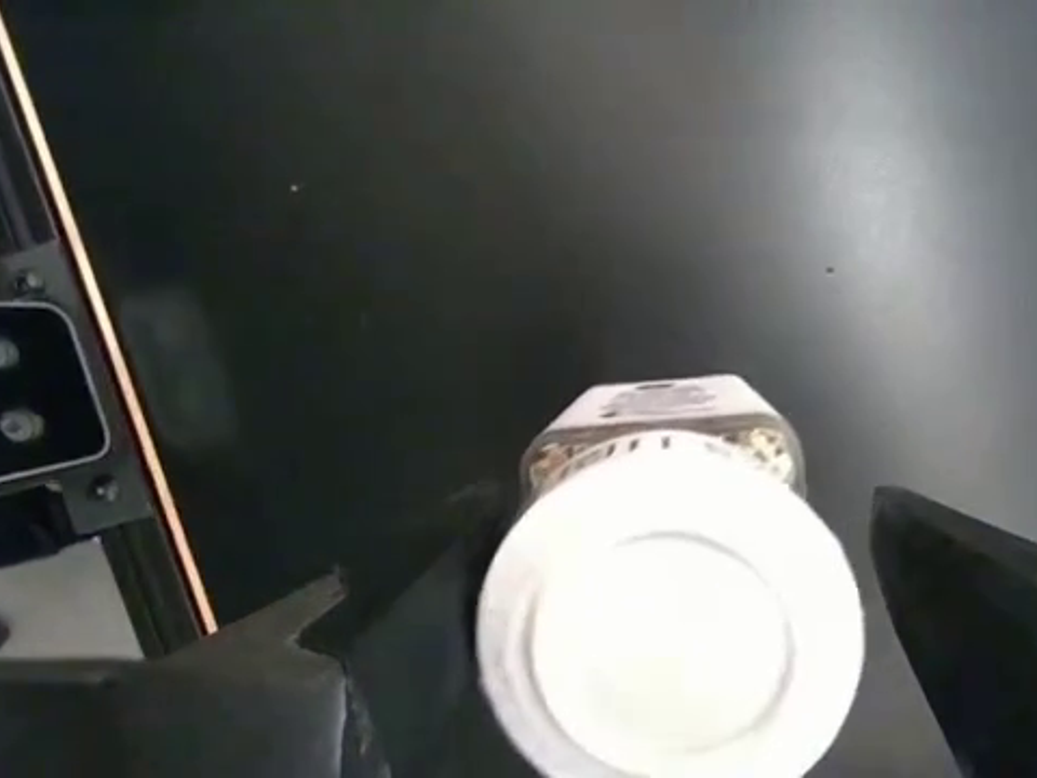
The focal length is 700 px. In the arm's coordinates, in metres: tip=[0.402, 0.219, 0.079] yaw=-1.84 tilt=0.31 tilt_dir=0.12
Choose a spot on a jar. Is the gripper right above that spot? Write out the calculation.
Jar: pixel (668, 573)
Where the gripper would land: (692, 513)
Offset right in the picture ≈ -0.002 m
Offset up in the picture ≈ 0.003 m
Picture right, in the arm's axes = (cos(yaw), sin(yaw)) = (cos(-1.84), sin(-1.84)) = (-0.266, -0.964)
Picture up, in the arm's axes = (-sin(yaw), cos(yaw)) = (0.964, -0.266)
Move = offset right × picture right + offset up × picture up = -0.002 × (-0.266, -0.964) + 0.003 × (0.964, -0.266) = (0.003, 0.001) m
Target = tip + move = (0.402, 0.219) + (0.003, 0.001) = (0.405, 0.220) m
Distance to move = √(0.003² + 0.001²) = 0.003 m
Lined up (within 0.02 m)? 0.003 < 0.02, so yes
